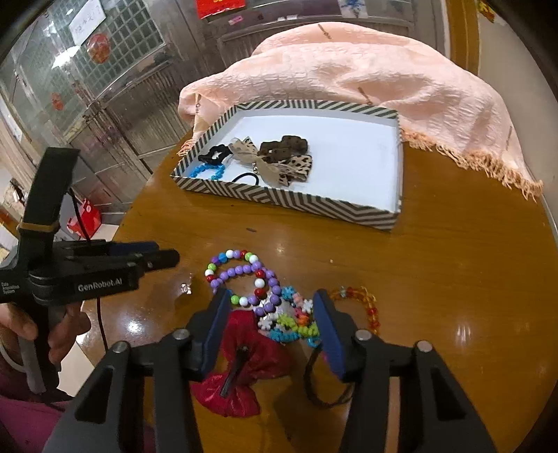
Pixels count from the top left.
- nearer item, the red bow vs the spot at pixel (116, 94): The red bow.
- the round wooden table at pixel (436, 278) / the spot at pixel (289, 370) distance: 17.1 cm.
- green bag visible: No.
- peach fringed scarf pixel: (349, 69)
